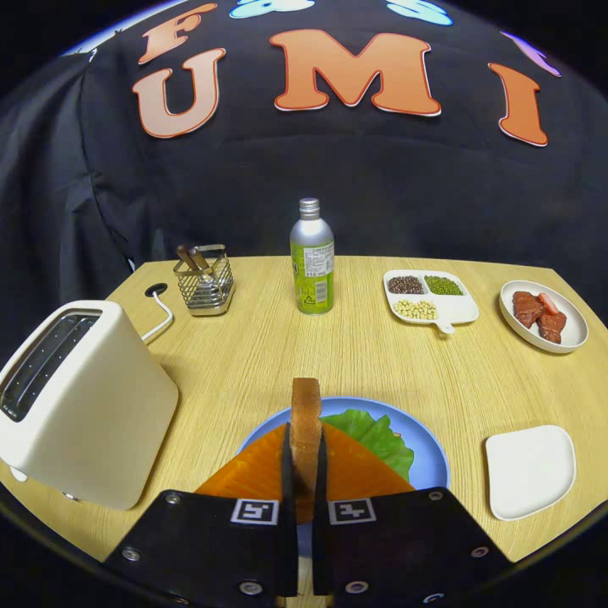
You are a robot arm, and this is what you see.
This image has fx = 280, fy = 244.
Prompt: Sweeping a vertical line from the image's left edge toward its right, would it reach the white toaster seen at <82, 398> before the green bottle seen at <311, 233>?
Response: yes

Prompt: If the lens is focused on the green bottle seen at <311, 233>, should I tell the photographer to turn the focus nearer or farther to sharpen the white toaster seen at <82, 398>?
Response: nearer

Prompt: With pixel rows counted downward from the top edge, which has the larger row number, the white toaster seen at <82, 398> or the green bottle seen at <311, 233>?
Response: the white toaster

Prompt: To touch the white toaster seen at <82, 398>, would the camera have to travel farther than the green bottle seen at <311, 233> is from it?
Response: no

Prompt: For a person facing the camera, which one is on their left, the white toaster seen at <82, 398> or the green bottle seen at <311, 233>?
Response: the green bottle

